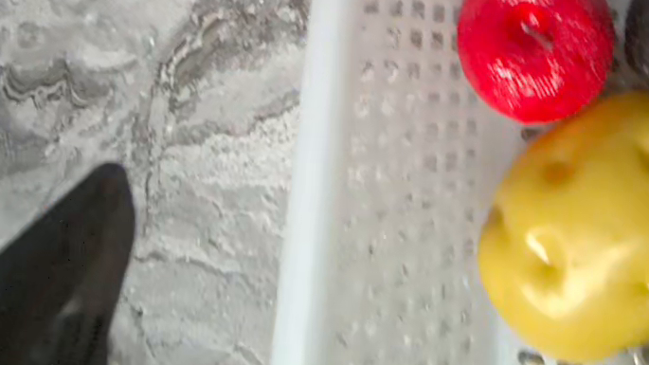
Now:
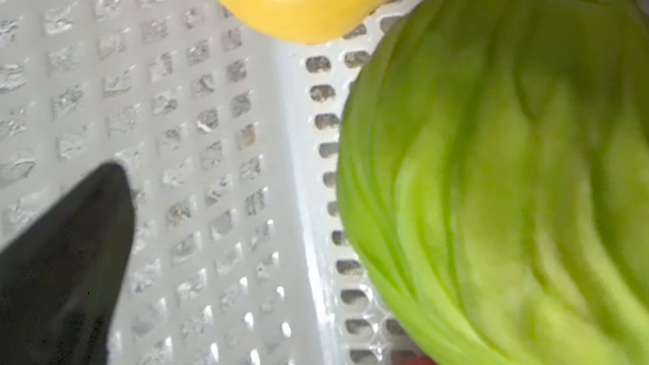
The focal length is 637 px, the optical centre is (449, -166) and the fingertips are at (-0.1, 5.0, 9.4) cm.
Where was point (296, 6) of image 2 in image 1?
[564, 326]
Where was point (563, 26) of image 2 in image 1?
out of view
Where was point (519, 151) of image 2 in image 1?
out of view
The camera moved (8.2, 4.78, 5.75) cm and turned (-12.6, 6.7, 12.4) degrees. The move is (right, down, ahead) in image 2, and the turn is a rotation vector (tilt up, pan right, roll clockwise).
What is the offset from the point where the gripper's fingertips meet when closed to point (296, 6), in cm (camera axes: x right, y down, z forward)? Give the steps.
Same point in image 1: (564, 326)
Lens distortion: small
With the camera's turn undone = (564, 326) rotated by (12.6, -6.7, -12.4) degrees = (554, 104)
Shift in x = 554 - 296 = 258 px
Pixels from centre = 554 - 449 = 105 px
Depth = (focal length * move right - pixels from centre * move ahead) / shift = (637 * 8.2 - 105 * 5.75) / 258 = (5223.4 - 603.75) / 258 = 4619.65 / 258 = 17.9 cm
Right of the camera ≈ -4.3 cm
Down from the camera ≈ 4.5 cm
Offset = (right, down, depth) - fingertips = (-4.3, 4.5, 17.9) - (-0.1, 5.0, 9.4) = (-4.2, -0.5, 8.5) cm
Is that point where the fingertips would close? no
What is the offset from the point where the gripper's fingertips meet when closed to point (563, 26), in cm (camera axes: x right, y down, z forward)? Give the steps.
Same point in image 1: out of view, so can't triangulate
Depth ≈ 13.5 cm
Right of the camera ≈ 2.4 cm
Down from the camera ≈ 3.8 cm
Offset = (right, down, depth) - fingertips = (2.4, 3.8, 13.5) - (-0.1, 5.0, 9.4) = (2.5, -1.2, 4.1) cm
Is that point where the fingertips would close? no
